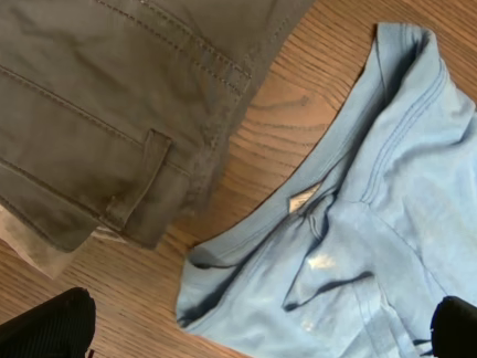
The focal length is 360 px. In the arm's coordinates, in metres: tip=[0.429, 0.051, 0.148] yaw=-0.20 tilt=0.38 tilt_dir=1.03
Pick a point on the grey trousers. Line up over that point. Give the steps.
Grey trousers: pixel (86, 81)
Spot straight below the gripper: (236, 208)
Error right in the picture ≈ -0.068 m
Error up in the picture ≈ 0.070 m
Picture right, in the arm's axes = (cos(yaw), sin(yaw)) = (cos(-0.20), sin(-0.20)) = (0.980, -0.199)
Picture up, in the arm's axes = (-sin(yaw), cos(yaw)) = (0.199, 0.980)
Move = error right × picture right + error up × picture up = -0.068 × (0.980, -0.199) + 0.070 × (0.199, 0.980) = (-0.053, 0.082) m
Target = tip + move = (0.429, 0.051) + (-0.053, 0.082) = (0.376, 0.133) m
Distance to move = √((-0.053)² + 0.082²) = 0.098 m
Lined up to begin with (within 0.02 m)? 0.098 ≥ 0.02, so no
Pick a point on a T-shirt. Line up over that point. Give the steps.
T-shirt: pixel (405, 221)
Spot straight below the gripper: (236, 208)
Error right in the picture ≈ 0.123 m
Error up in the picture ≈ -0.011 m
Picture right, in the arm's axes = (cos(yaw), sin(yaw)) = (cos(-0.20), sin(-0.20)) = (0.980, -0.199)
Picture up, in the arm's axes = (-sin(yaw), cos(yaw)) = (0.199, 0.980)
Move = error right × picture right + error up × picture up = 0.123 × (0.980, -0.199) + (-0.011) × (0.199, 0.980) = (0.118, -0.035) m
Target = tip + move = (0.429, 0.051) + (0.118, -0.035) = (0.547, 0.016) m
Distance to move = √(0.118² + (-0.035)²) = 0.123 m
Lined up to begin with (within 0.02 m)? 0.123 ≥ 0.02, so no
